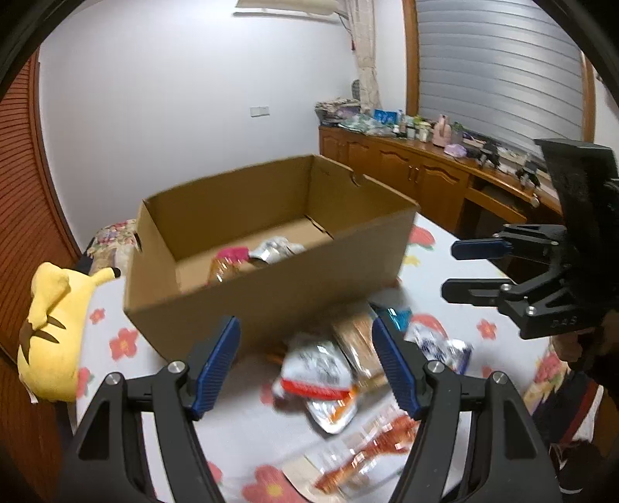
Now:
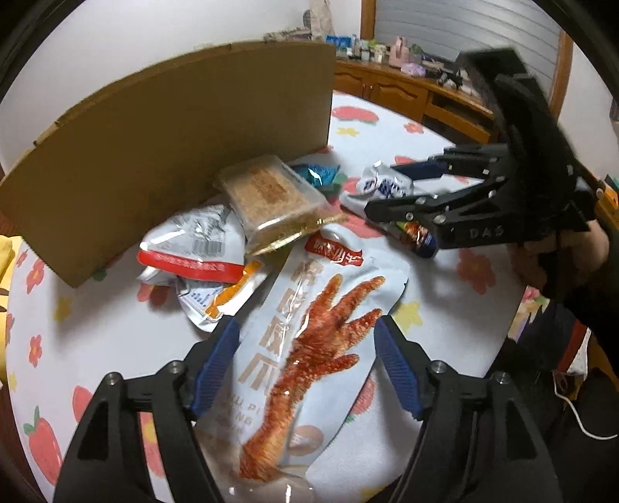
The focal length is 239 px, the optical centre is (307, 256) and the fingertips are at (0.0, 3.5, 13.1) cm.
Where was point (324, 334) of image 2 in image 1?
[397, 433]
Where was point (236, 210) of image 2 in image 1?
[345, 351]
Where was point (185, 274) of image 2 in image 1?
[314, 396]
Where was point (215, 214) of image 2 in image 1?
[329, 352]
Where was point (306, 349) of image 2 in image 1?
[384, 437]
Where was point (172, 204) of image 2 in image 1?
[286, 330]
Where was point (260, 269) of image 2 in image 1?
[360, 392]
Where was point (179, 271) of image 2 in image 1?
[310, 394]
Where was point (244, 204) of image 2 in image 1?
[355, 352]
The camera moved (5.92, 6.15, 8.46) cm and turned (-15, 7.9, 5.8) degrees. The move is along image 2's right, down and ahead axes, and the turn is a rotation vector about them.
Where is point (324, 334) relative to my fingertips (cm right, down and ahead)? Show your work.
Match in image 1: (397, 433)
Lens distortion: too large to triangulate
Estimated depth ≈ 12.2 cm
Right of the camera ≈ 0.9 cm
Down from the camera ≈ 4.2 cm
From the fingertips = (right, down, depth) − fingertips = (0.9, 4.2, 12.2) − (0.0, 3.5, 13.1) = (0.9, 0.7, -0.9) cm
Between the fingers? yes
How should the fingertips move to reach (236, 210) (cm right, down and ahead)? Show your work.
Match in image 1: (345, 351)
Lens distortion: too large to triangulate
Estimated depth ≈ 14.3 cm
Right of the camera ≈ -4.5 cm
Down from the camera ≈ -2.9 cm
From the fingertips = (right, down, depth) − fingertips = (-4.5, -2.9, 14.3) − (0.0, 3.5, 13.1) = (-4.5, -6.4, 1.2) cm
Between the fingers? no
